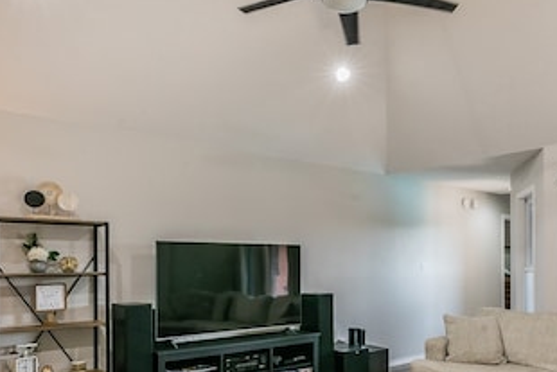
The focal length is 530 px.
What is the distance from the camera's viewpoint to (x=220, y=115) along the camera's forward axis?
506 centimetres

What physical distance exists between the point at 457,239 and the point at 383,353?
2383mm

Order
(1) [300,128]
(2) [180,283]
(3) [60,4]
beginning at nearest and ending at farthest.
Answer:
(3) [60,4] < (2) [180,283] < (1) [300,128]

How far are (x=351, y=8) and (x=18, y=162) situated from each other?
275 cm

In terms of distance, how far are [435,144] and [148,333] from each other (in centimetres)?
334

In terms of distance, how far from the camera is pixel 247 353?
4701mm

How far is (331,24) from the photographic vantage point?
458 centimetres

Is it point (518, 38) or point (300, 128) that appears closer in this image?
point (518, 38)

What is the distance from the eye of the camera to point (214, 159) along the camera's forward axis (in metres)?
5.25

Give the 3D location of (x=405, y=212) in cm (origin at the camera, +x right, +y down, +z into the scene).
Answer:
(161, 35, 653)

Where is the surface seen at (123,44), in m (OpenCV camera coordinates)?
(-1.08, -0.99, 4.26)

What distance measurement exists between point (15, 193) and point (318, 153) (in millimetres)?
2805

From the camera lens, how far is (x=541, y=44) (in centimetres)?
390

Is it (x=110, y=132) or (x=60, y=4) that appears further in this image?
(x=110, y=132)

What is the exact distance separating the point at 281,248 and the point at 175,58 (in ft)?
6.26

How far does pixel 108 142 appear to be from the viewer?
474cm

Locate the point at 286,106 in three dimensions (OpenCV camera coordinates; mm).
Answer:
(113, -720, 5203)

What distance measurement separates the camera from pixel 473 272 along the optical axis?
23.6 ft

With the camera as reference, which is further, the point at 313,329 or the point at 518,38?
the point at 313,329

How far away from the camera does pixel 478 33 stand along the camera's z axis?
4.17 m

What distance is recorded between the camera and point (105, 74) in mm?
4393

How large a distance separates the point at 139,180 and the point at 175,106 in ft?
2.29

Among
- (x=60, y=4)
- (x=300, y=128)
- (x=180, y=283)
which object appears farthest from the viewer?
(x=300, y=128)
